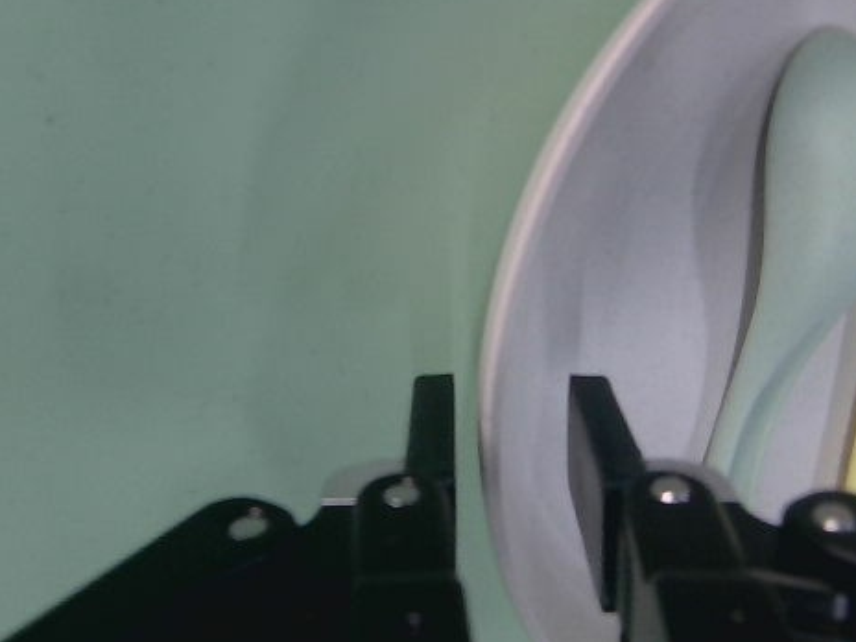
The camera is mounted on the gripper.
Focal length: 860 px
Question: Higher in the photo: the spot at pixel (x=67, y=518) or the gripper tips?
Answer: the gripper tips

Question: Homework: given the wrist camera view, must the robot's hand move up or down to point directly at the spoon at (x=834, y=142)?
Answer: up

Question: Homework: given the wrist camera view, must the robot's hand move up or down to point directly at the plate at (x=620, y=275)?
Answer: up

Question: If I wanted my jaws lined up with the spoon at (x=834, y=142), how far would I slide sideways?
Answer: 6.8 cm to the right

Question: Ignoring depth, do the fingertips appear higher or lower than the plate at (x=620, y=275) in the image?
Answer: lower

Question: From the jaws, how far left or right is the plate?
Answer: 2.3 cm to the right

